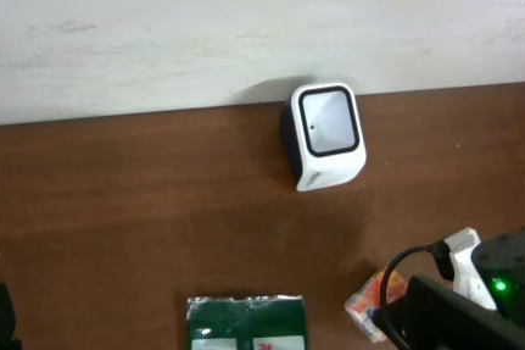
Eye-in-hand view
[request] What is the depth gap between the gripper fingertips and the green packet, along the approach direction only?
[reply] 9.9 inches
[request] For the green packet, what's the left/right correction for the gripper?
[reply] right 1.6 inches
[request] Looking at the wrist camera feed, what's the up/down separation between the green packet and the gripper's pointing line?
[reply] down 12.0 inches
